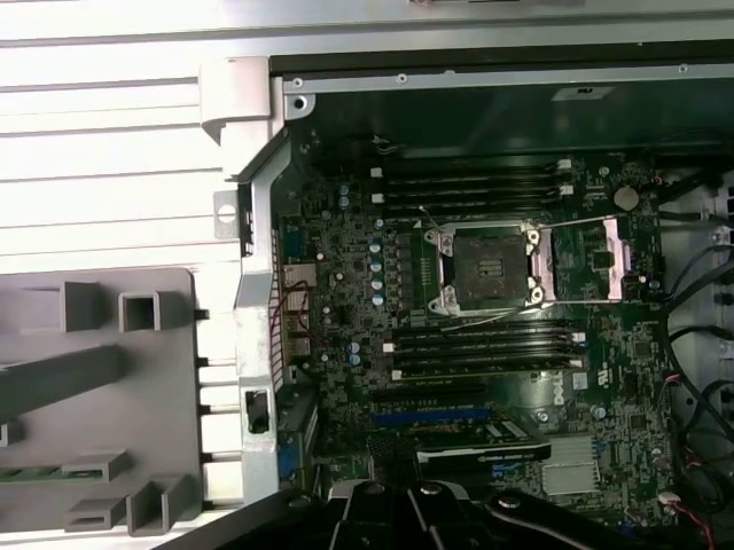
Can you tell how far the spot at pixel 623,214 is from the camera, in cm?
Looks like 36.9 centimetres.
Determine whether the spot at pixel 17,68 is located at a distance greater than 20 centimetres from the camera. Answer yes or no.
Yes
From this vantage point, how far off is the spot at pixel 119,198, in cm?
38.2 centimetres, roughly.
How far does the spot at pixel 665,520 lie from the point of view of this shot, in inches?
It's roughly 14.4 inches from the lens.
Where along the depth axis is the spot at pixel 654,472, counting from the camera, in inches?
The spot at pixel 654,472 sits about 14.4 inches away.
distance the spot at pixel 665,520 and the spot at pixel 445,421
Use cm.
Looks like 20.6 centimetres.
